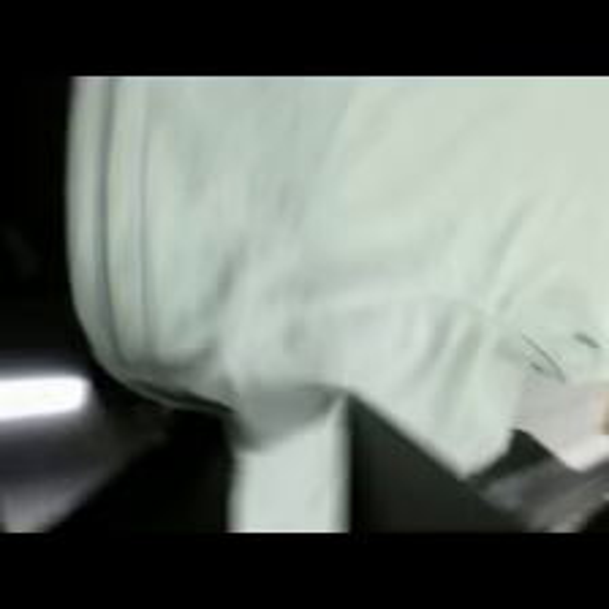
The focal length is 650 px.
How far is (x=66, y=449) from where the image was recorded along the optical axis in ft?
0.511

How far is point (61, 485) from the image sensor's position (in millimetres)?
161

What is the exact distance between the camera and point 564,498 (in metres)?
0.585

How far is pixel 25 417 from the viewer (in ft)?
0.471

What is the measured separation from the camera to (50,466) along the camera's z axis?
6.13 inches

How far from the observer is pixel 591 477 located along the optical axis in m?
0.607

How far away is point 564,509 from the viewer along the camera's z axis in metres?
0.603

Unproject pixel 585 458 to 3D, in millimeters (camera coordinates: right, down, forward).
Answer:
(248, 118, 536)

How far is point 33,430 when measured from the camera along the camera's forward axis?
5.78 inches

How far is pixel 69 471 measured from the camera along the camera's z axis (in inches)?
6.30
